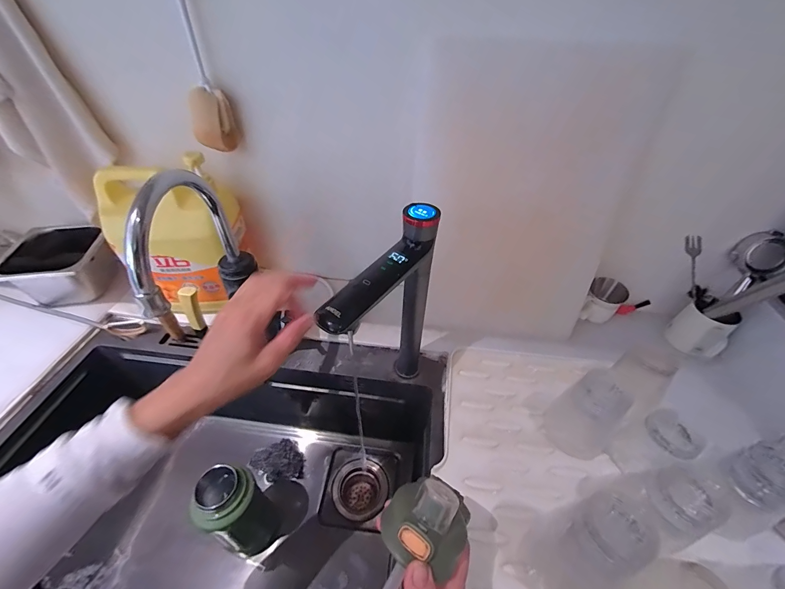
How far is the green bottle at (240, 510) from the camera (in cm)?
53.4
